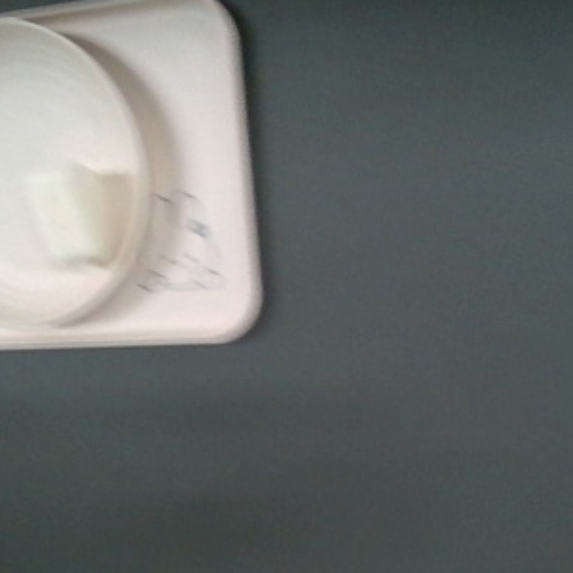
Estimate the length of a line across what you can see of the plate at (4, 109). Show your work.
Actual size ≈ 20.3 cm
Edges: (18, 19), (18, 323)
Size in the image = 323 − 19 = 304 px
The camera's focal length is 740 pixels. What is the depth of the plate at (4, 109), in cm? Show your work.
Distance = focal length × actual size ÷ size in the image = 740 × 20.3 ÷ 304 = 49.4 cm
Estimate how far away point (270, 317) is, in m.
0.488
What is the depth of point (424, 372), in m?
0.473
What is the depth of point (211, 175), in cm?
47.3
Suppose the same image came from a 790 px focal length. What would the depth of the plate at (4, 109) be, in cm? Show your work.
Distance = focal length × actual size ÷ size in the image = 790 × 20.3 ÷ 304 = 52.8 cm
